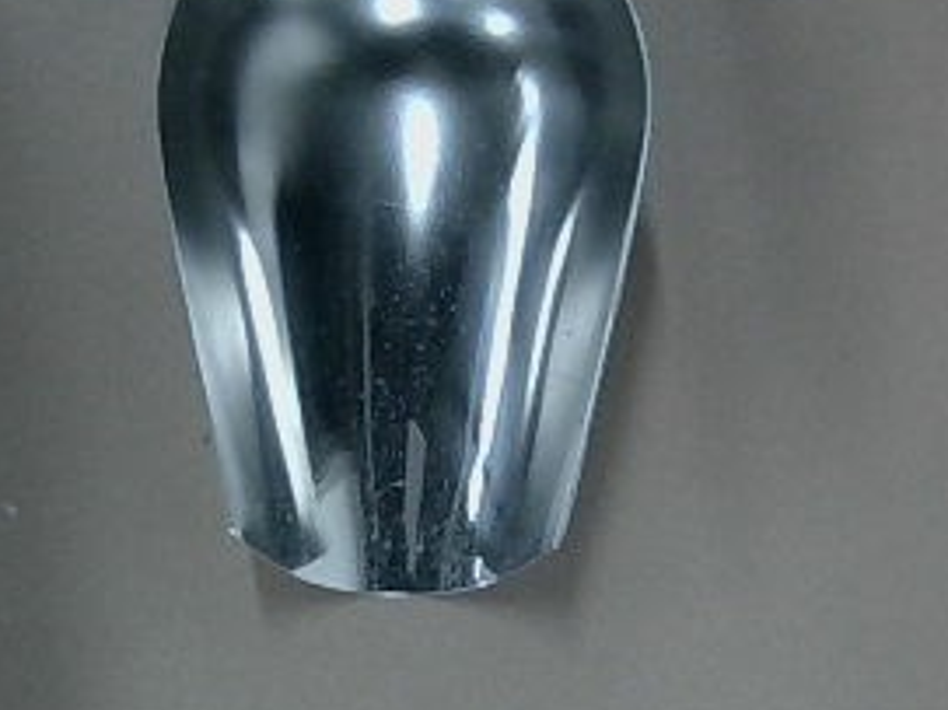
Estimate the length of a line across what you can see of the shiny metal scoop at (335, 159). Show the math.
Actual size ≈ 9.4 cm
Edges: (162, 159), (645, 159)
Apparent size = 645 - 162 = 483 px
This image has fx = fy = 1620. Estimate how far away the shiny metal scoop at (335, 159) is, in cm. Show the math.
Depth = focal length · actual size / apparent size = 1620 · 9.4 / 483 = 31.5 cm
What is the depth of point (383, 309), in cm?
32.2
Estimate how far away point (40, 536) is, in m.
0.351
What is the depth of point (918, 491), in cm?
35.6
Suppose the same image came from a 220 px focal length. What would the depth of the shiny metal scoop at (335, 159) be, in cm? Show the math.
Depth = focal length · actual size / apparent size = 220 · 9.4 / 483 = 4.3 cm
